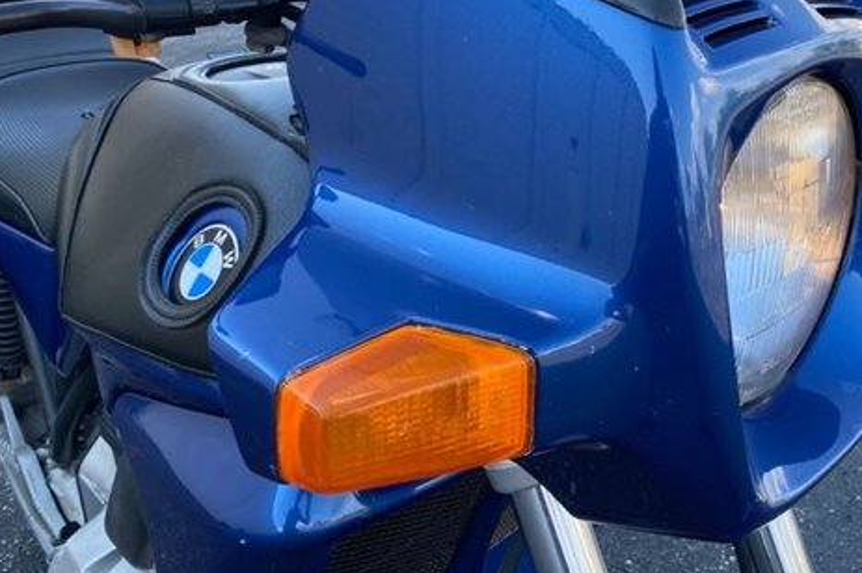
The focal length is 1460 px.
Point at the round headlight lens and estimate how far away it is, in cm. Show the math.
Location: (784, 227)
Opposite edges: (751, 402), (814, 79)
Span in the image = √((814 - 751)² + (402 - 79)²) = 329 px
True span ≈ 17.0 cm
Distance = focal length · true span / span in the image = 1460 · 17.0 / 329 = 75.4 cm
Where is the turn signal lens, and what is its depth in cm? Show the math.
Location: (404, 410)
Opposite edges: (278, 438), (533, 384)
Span in the image = √((533 - 278)² + (438 - 384)²) = 261 px
True span ≈ 11.8 cm
Distance = focal length · true span / span in the image = 1460 · 11.8 / 261 = 66.0 cm
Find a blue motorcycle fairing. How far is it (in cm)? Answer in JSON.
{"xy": [568, 224], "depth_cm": 66.3}
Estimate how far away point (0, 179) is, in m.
1.084
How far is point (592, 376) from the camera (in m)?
0.666
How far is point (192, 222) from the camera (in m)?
0.838
